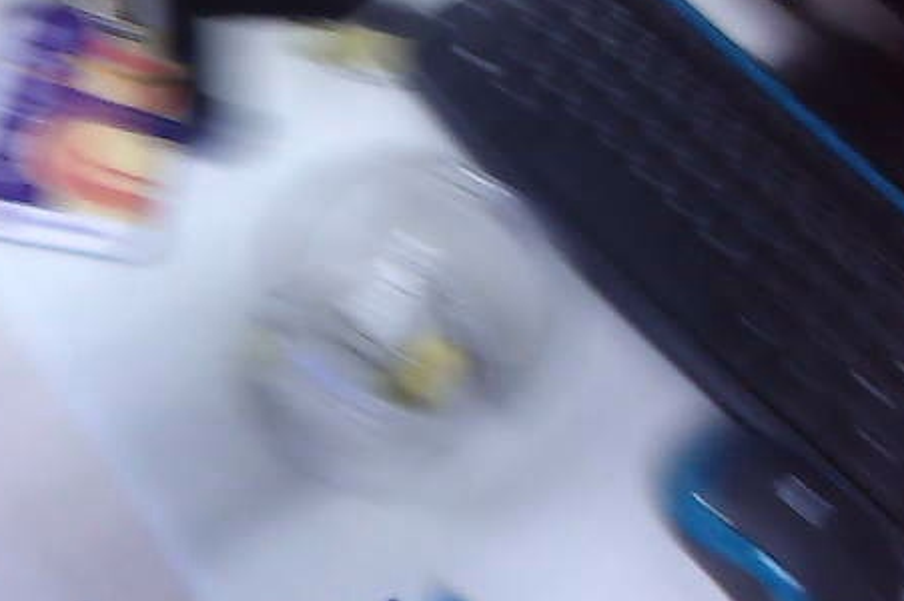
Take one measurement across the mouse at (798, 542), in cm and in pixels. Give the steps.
Actual size ≈ 5.4 cm
Edge pixels: (732, 600), (853, 494)
Size in pixels = √((853 − 732)² + (600 − 494)²) = 161 px
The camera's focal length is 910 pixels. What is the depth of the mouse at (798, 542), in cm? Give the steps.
Distance from the camera = focal length × actual size ÷ size in pixels = 910 × 5.4 ÷ 161 = 30.5 cm
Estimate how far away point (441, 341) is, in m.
0.345
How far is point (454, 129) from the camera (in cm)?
39.2
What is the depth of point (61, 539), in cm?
33.0
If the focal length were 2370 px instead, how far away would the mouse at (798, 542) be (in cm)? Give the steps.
Distance from the camera = focal length × actual size ÷ size in pixels = 2370 × 5.4 ÷ 161 = 79.5 cm
